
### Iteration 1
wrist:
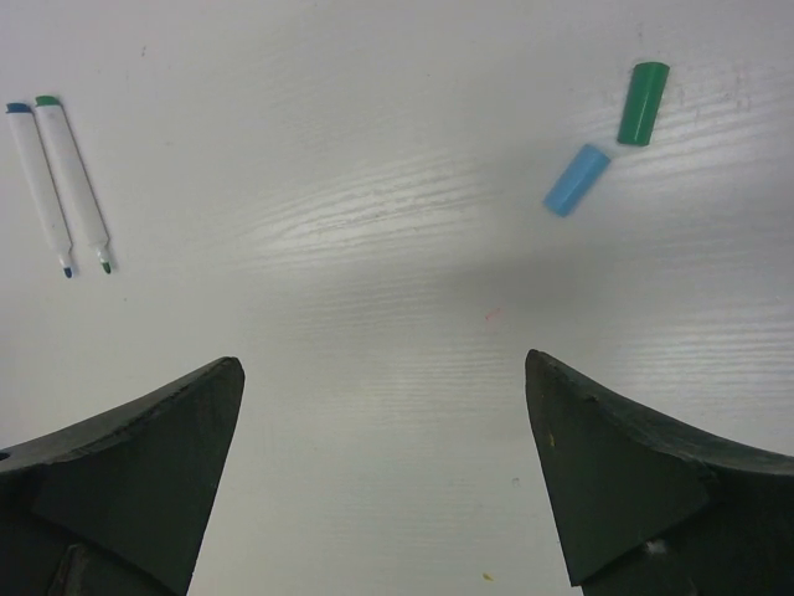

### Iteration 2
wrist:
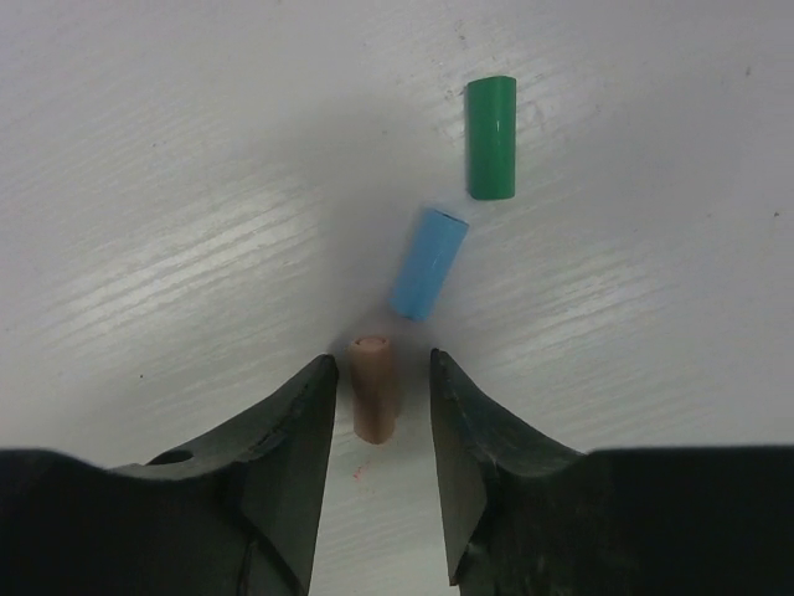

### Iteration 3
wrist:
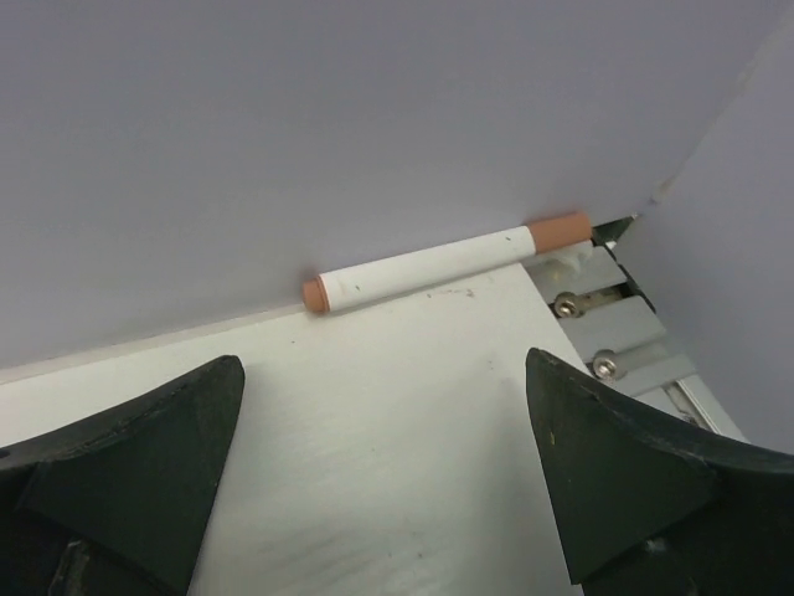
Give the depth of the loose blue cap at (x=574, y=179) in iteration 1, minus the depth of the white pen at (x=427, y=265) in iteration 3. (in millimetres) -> 32 millimetres
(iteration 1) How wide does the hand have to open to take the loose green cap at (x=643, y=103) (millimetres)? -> 12 millimetres
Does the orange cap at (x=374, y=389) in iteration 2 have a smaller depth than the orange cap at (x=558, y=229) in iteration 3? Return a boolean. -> True
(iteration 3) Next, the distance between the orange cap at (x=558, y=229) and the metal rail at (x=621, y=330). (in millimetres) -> 46 millimetres
